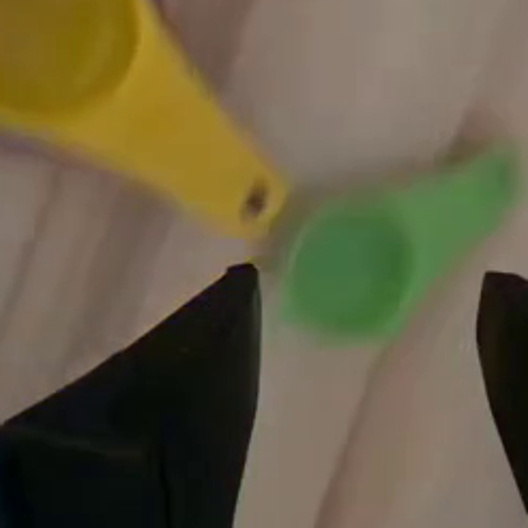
What is the maximum extent of the green cup at (x=383, y=239)? Report lengths in centimeters. Leave out the unit. Answer: 9.6
Out of the yellow measuring cup at (x=48, y=50) and the green cup at (x=383, y=239), which is closer in? Answer: yellow measuring cup
Calculate the distance from the yellow measuring cup at (x=48, y=50) to the green cup at (x=383, y=239). Report lengths in centimeters. Leave out the unit. Answer: 15.6
